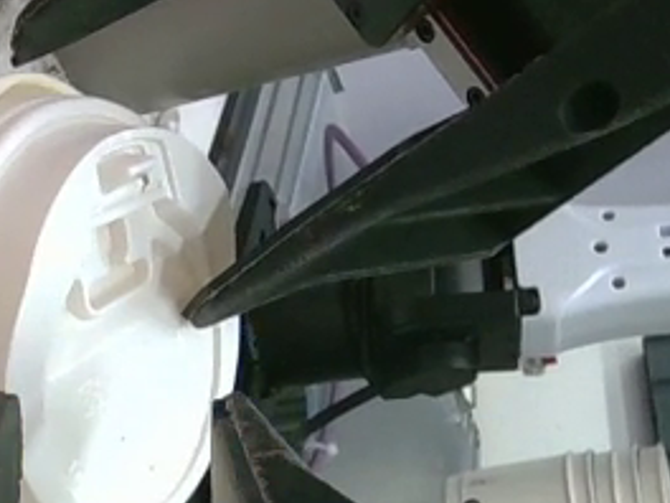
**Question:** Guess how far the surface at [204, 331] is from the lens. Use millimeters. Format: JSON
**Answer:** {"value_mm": 202}

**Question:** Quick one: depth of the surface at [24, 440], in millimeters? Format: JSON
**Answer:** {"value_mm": 151}

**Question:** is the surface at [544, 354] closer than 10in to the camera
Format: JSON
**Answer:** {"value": false}

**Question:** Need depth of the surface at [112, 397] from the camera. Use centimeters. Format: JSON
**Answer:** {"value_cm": 17.3}

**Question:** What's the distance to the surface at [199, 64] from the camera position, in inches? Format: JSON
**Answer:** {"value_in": 16.3}

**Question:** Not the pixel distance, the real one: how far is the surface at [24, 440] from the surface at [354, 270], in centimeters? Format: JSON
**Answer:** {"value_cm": 8.2}

